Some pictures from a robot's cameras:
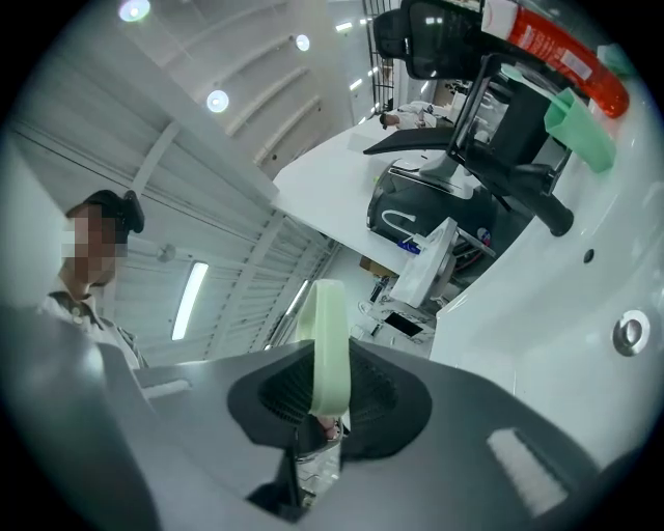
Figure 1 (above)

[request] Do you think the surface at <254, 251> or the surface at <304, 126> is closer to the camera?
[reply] the surface at <254, 251>
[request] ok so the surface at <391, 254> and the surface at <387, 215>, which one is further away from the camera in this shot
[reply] the surface at <391, 254>
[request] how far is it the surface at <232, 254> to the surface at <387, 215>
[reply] around 7.1 feet
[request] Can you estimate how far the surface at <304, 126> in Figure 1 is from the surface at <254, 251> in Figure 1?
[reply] around 19.5 feet
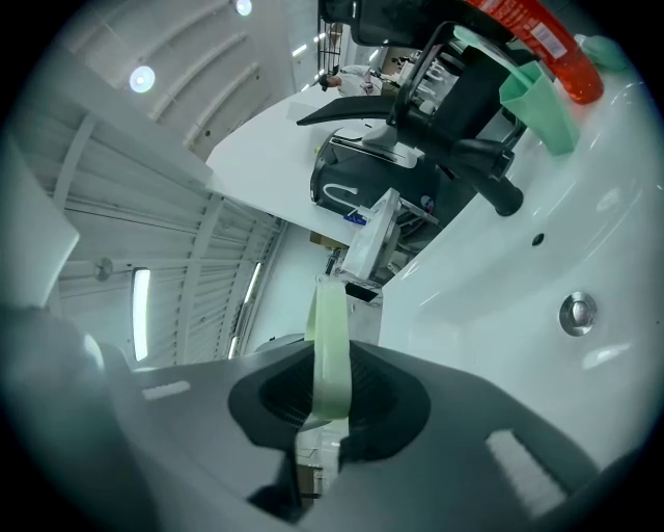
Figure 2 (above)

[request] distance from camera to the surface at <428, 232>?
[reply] around 3.5 feet
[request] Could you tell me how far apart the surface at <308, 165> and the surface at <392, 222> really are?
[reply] around 7.1 feet
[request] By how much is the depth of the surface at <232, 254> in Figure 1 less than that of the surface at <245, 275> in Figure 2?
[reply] 5.8 feet
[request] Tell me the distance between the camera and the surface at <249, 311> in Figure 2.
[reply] around 15.0 feet
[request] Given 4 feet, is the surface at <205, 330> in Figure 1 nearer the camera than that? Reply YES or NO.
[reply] NO
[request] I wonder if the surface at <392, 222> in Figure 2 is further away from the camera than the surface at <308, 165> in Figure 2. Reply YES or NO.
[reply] NO
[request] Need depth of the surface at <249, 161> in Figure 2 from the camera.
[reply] around 7.0 feet
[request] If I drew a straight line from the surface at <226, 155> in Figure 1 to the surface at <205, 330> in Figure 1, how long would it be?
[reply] around 9.0 feet
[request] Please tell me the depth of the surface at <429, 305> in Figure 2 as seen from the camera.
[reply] around 0.8 feet
